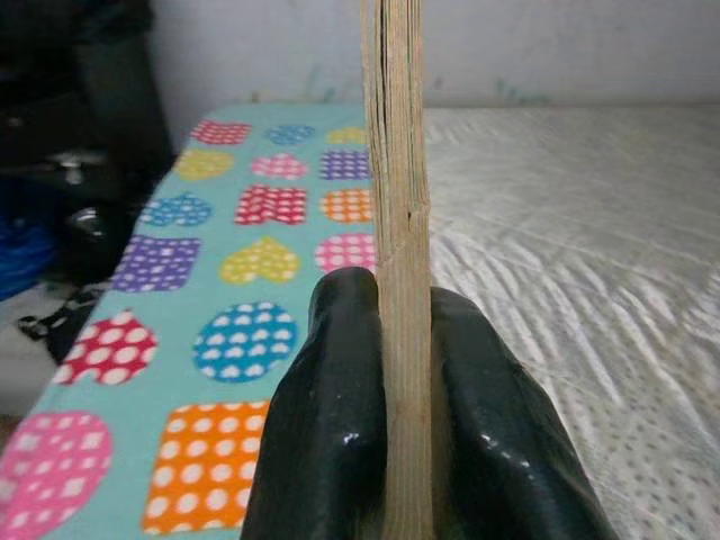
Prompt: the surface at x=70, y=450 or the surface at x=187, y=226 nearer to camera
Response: surface at x=70, y=450

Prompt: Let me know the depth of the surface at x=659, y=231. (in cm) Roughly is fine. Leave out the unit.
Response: 80

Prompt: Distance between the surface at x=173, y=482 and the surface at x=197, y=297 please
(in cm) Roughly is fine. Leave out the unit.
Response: 28

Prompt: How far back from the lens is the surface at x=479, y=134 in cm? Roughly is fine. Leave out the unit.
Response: 116

